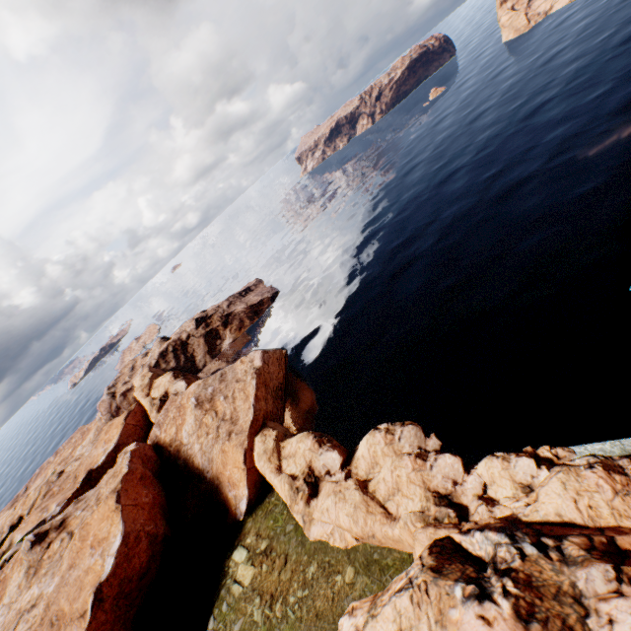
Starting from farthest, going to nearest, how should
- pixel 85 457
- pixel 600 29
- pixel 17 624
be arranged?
pixel 600 29 > pixel 85 457 > pixel 17 624

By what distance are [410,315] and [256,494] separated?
30.3 m

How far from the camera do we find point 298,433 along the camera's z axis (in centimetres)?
3991

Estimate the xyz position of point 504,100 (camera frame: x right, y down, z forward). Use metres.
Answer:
(46.15, -52.66, 77.12)

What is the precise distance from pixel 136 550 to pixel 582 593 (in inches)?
1494

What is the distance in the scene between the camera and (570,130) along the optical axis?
50.9 metres

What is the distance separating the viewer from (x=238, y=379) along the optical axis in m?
49.6

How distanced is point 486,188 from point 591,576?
55763 mm

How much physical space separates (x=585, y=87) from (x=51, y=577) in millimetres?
107875

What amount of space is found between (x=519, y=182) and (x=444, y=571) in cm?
5445

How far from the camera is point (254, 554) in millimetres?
30906

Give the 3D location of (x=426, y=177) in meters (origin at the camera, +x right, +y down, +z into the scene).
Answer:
(26.13, -32.40, 74.31)

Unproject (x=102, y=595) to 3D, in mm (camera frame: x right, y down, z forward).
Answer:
(-19345, 25422, 28594)

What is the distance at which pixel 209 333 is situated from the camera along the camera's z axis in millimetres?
79688

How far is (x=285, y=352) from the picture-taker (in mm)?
54844

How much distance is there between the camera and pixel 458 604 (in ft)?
46.9

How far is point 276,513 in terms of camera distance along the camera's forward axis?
111 ft

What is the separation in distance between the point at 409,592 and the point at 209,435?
37.0m

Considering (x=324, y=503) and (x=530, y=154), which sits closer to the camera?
(x=324, y=503)

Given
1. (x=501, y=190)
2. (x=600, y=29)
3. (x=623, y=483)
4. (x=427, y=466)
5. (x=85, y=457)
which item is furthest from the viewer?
(x=600, y=29)

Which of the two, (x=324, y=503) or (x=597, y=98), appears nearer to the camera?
(x=324, y=503)

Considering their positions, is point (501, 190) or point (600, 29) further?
point (600, 29)

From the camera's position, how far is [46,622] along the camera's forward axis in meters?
30.3
